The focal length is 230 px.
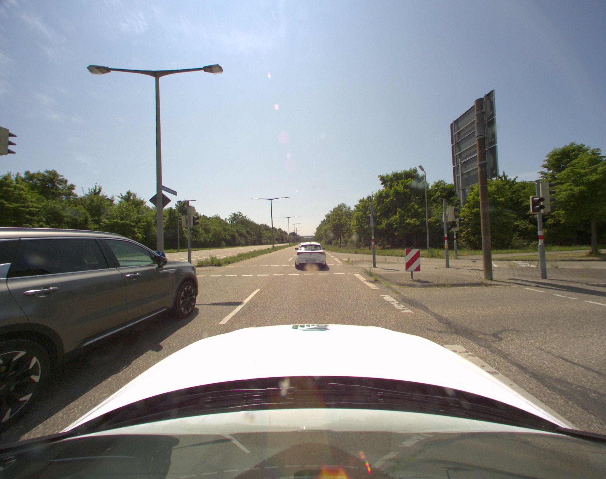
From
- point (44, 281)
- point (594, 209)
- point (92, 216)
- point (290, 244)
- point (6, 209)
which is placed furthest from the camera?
point (290, 244)

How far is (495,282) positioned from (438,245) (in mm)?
24169

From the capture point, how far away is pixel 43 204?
86.6 ft

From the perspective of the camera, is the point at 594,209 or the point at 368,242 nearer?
the point at 594,209

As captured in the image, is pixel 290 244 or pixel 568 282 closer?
pixel 568 282

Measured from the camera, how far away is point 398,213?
28.1m

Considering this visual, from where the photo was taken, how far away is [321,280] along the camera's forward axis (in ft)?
27.9

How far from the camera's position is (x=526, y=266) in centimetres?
1111

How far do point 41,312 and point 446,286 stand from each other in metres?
8.37

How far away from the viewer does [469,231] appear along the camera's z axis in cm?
2631

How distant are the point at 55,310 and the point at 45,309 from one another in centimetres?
7

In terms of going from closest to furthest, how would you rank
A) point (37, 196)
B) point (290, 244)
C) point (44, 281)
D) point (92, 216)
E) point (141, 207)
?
point (44, 281) < point (37, 196) < point (92, 216) < point (141, 207) < point (290, 244)

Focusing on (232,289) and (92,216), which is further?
(92,216)

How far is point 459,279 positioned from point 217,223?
69.6 m

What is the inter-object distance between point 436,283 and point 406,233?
23171 millimetres

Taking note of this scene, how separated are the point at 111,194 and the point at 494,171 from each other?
49.6 meters

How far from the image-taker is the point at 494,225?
2360 cm

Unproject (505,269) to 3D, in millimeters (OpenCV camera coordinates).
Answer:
(9247, 1431, 10601)

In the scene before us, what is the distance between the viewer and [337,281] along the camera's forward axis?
8.31 metres

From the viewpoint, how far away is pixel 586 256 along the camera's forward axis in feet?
47.0

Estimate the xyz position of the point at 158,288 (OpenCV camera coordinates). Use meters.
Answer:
(-2.51, 0.84, 3.81)

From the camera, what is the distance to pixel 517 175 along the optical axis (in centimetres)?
2873

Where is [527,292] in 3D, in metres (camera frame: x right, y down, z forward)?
(5.88, 1.44, 6.07)
